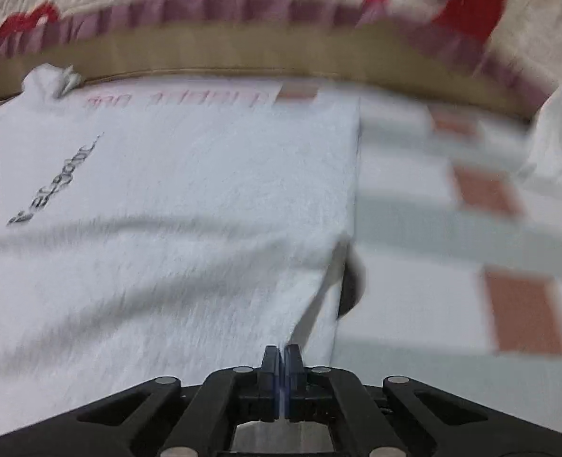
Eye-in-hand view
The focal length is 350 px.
Camera-to-small ridge seen at x=325, y=287 range? Answer in cm.
21.2 cm
Let me know the depth of the checked pink-and-white bed cover seen at x=476, y=240. Answer in cm.
25.3 cm
The spot at x=334, y=156 or the spot at x=59, y=230, farther from camera?
the spot at x=334, y=156
Of the spot at x=456, y=42 and the spot at x=172, y=353, which one is farther from the camera?
the spot at x=456, y=42
the spot at x=114, y=175 further than 65 cm from cam
Reply YES or NO.
NO
